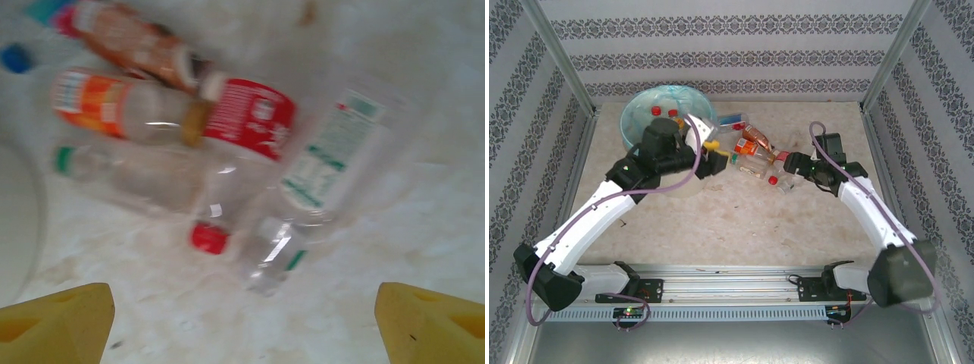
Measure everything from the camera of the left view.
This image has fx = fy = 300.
* **fingertip plane to the red-labelled bottle located at 244,120:** 133 mm
* **Cam-frame end effector up/down to face the red-labelled bottle located at 244,120:** Up
